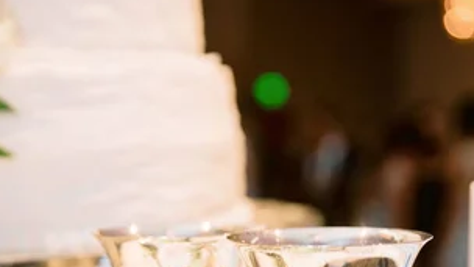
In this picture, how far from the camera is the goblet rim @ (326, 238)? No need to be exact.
About 27 in.
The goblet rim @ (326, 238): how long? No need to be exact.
About 3 in.
